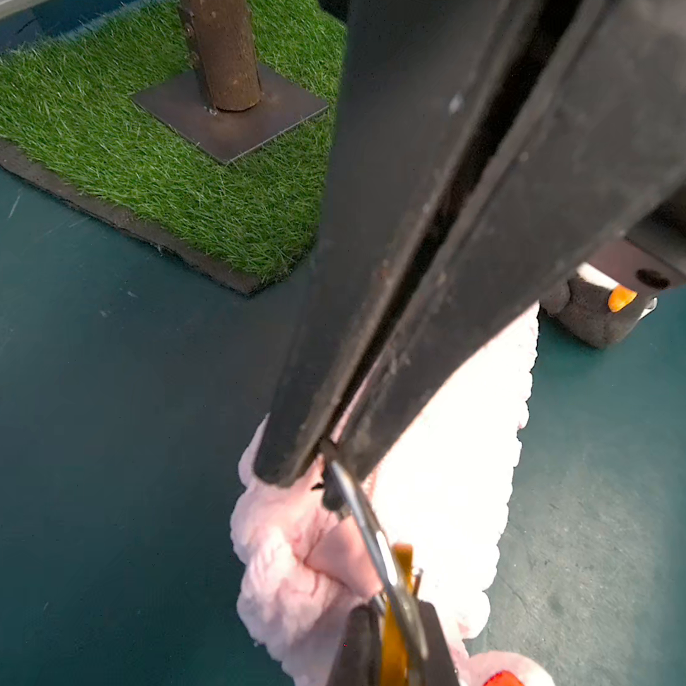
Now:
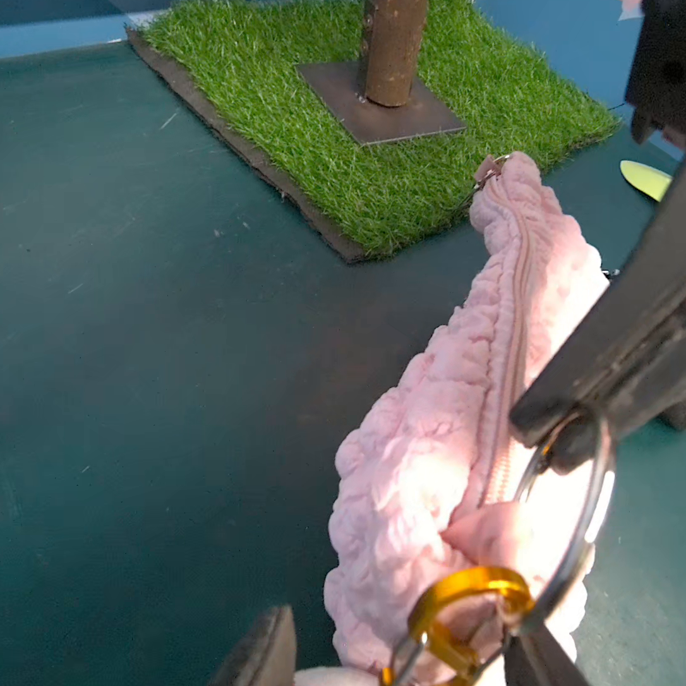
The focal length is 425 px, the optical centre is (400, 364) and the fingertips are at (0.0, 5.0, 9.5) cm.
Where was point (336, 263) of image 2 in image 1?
[235, 301]
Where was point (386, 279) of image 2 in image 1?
[289, 298]
